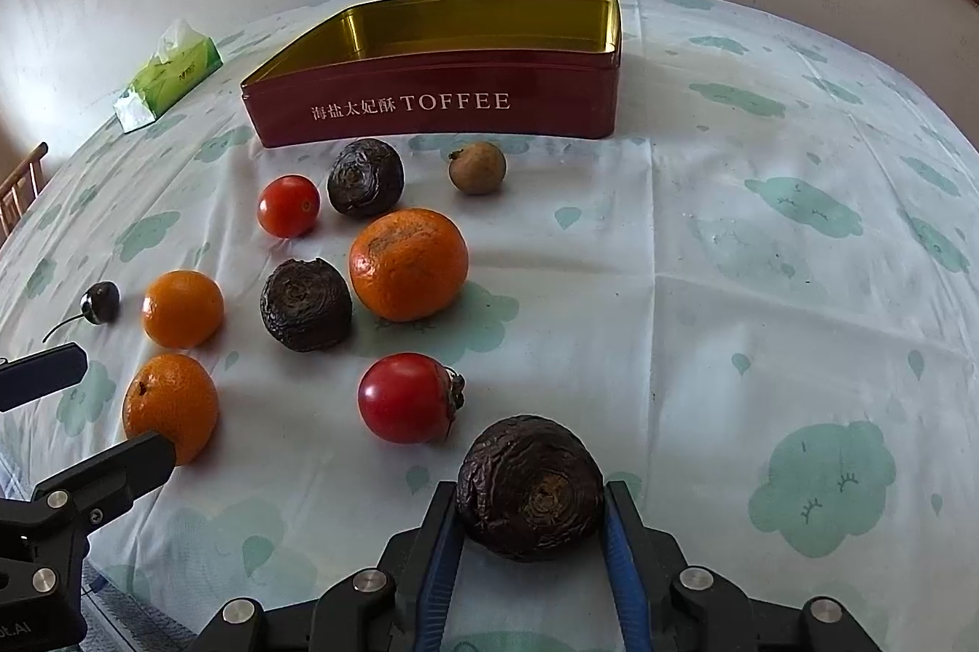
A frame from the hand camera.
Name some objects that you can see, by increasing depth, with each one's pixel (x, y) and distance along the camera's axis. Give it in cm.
- orange citrus fruit: [172, 395], 11.8 cm
- red tomato: [407, 398], 12.1 cm
- orange citrus fruit: [407, 264], 13.6 cm
- orange citrus fruit: [182, 309], 14.0 cm
- red tomato: [289, 207], 17.1 cm
- small brown round fruit: [476, 168], 17.7 cm

